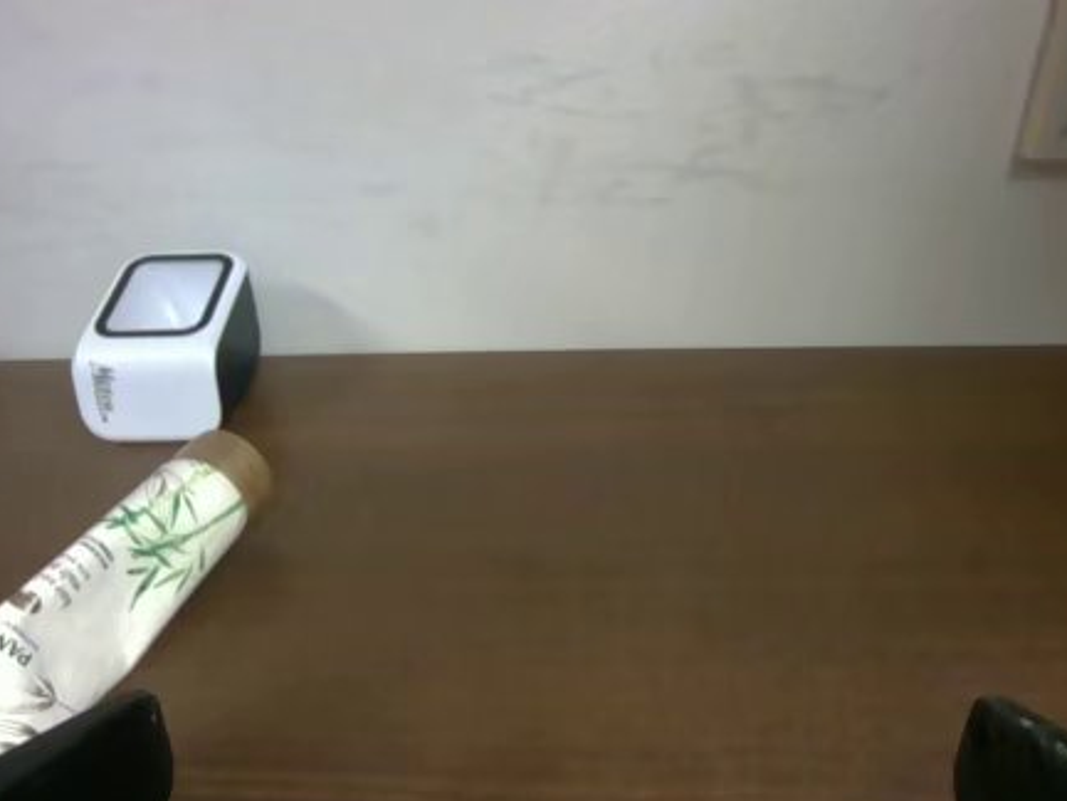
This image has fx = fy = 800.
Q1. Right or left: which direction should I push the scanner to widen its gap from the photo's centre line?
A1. left

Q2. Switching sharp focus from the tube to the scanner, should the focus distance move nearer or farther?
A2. farther

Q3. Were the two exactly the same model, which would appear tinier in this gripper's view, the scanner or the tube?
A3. the scanner

